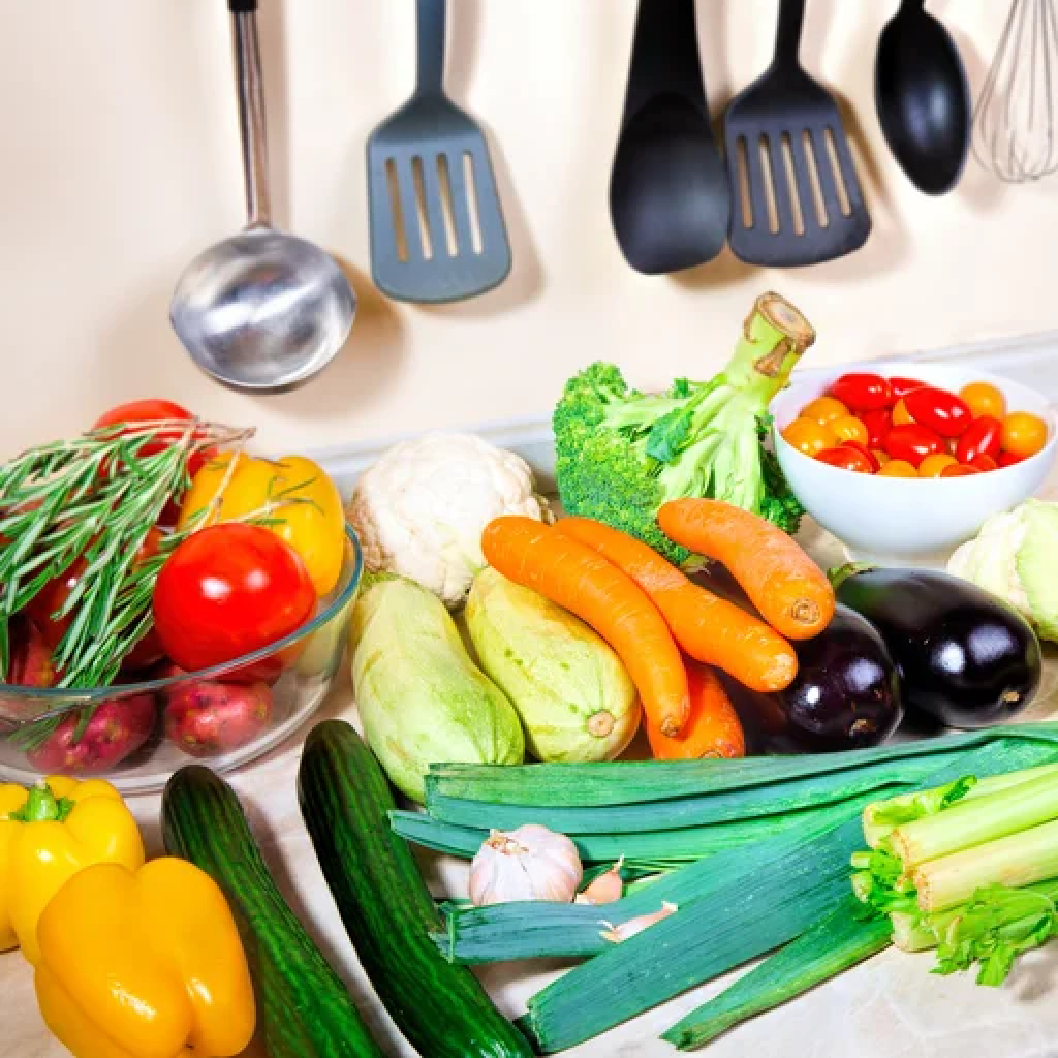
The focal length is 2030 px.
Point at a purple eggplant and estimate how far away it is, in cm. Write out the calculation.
Position in the image: (947, 641)
Endpoints: (844, 567), (1028, 701)
Apparent size = sqrt((1028 - 844)^2 + (701 - 567)^2) = 228 px
Physical size ≈ 12.2 cm
Depth = focal length * physical size / apparent size = 2030 * 12.2 / 228 = 108.6 cm
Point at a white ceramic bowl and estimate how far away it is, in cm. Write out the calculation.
Position in the image: (908, 499)
Endpoints: (784, 474), (1050, 468)
Apparent size = sqrt((1050 - 784)^2 + (474 - 468)^2) = 266 px
Physical size ≈ 15.7 cm
Depth = focal length * physical size / apparent size = 2030 * 15.7 / 266 = 119.8 cm
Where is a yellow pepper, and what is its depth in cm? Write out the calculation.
Position in the image: (265, 503)
Endpoints: (199, 472), (344, 538)
Apparent size = sqrt((344 - 199)^2 + (538 - 472)^2) = 159 px
Physical size ≈ 8.9 cm
Depth = focal length * physical size / apparent size = 2030 * 8.9 / 159 = 113.6 cm
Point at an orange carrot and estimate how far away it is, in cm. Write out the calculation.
Position in the image: (695, 610)
Endpoints: (569, 517), (790, 682)
Apparent size = sqrt((790 - 569)^2 + (682 - 517)^2) = 276 px
Physical size ≈ 14.8 cm
Depth = focal length * physical size / apparent size = 2030 * 14.8 / 276 = 108.9 cm
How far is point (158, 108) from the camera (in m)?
1.187
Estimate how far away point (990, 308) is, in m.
1.455
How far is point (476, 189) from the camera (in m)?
1.234
